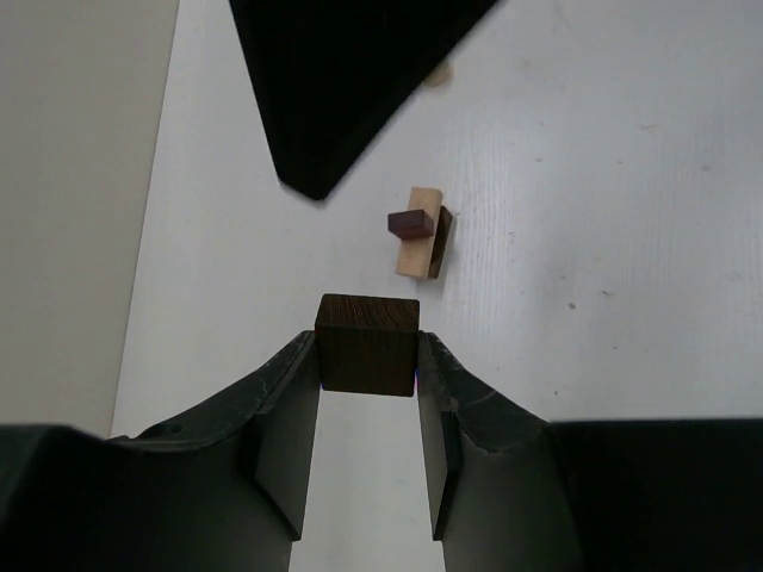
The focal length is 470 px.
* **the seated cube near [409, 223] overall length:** 36 mm.
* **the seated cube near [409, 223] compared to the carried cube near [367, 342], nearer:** The carried cube.
